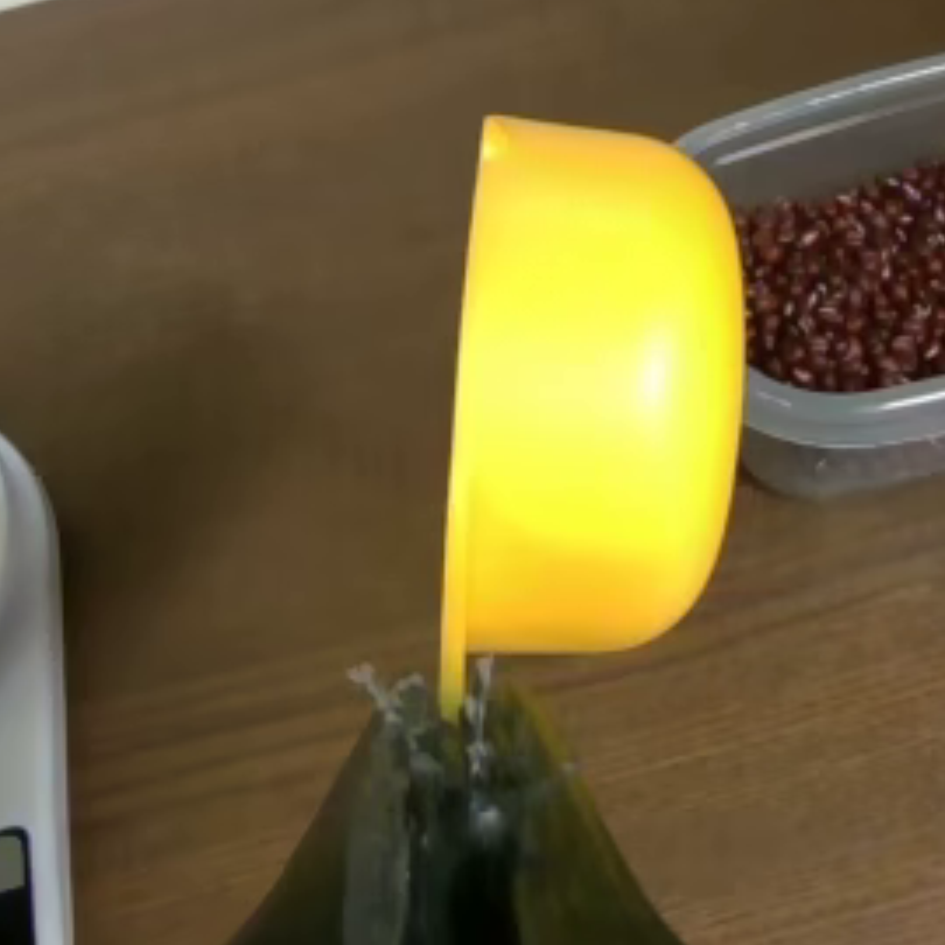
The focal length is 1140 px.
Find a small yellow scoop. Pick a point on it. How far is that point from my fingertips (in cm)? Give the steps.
Where the fingertips would meet: pixel (470, 737), depth ≈ 9.5 cm
Small yellow scoop: pixel (603, 341), depth ≈ 9.3 cm
Ahead = object depth - fingertip depth = 9.3 - 9.5 = -0.2 cm
Right of the fingertips ≈ 1.1 cm
Down from the fingertips ≈ -3.3 cm
Distance = √(ahead² + right² + down²) = √((-0.2)² + 1.1² + (-3.3)²) = 3.5 cm
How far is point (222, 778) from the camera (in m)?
0.321
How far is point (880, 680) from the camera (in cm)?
31.2
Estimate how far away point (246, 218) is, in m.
0.463
